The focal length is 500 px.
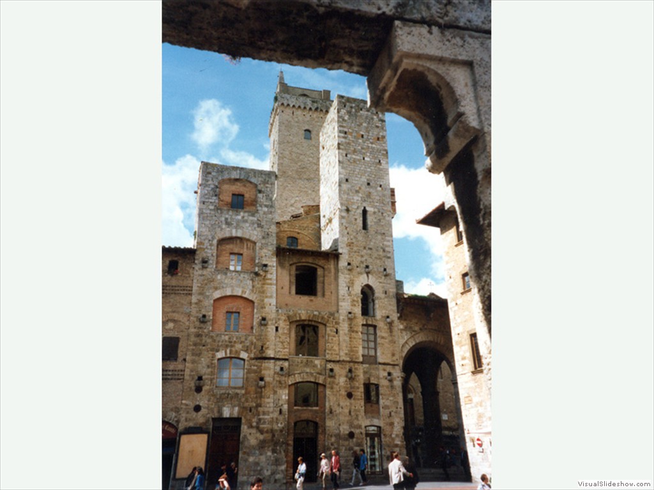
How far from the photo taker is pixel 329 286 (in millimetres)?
21391

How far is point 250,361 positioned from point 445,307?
924 centimetres

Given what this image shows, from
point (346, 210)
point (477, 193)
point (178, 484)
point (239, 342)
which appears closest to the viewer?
point (477, 193)

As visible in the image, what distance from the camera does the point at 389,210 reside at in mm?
23828

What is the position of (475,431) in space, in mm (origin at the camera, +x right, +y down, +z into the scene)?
(5000, 6290, 16891)

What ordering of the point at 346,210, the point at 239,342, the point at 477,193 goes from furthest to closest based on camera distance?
the point at 346,210 > the point at 239,342 > the point at 477,193

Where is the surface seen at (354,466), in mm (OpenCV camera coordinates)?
(1008, 8054, 18203)

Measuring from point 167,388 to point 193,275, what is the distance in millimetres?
4411

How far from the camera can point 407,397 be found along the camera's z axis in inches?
1040

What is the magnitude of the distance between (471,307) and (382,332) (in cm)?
401

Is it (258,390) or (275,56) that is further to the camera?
(258,390)

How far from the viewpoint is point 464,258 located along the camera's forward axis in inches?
765

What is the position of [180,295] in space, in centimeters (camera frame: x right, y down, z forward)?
(-568, 194, 1944)

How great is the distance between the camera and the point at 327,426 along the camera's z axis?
18.9m

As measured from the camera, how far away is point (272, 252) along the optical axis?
2127cm

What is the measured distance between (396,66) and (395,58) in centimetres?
10

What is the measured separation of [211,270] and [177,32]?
1675 cm

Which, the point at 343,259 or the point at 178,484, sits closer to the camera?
the point at 178,484

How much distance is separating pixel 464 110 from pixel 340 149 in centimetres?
2047

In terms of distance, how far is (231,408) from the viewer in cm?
1816

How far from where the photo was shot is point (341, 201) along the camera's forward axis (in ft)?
75.4

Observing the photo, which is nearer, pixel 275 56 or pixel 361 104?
pixel 275 56

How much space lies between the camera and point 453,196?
4.26 meters
